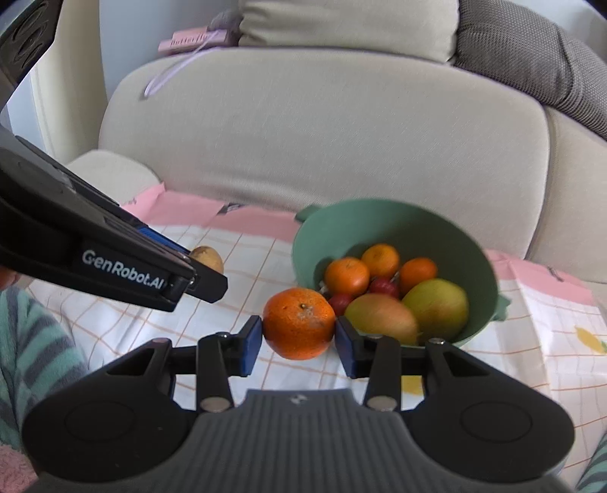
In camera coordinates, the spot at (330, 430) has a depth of 45 millimetres.
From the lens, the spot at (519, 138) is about 347 millimetres away.
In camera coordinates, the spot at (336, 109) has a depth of 408 millimetres.
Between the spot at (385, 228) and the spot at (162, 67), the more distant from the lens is the spot at (162, 67).
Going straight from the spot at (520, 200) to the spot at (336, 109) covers 352 millimetres.
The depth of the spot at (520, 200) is 377 millimetres.
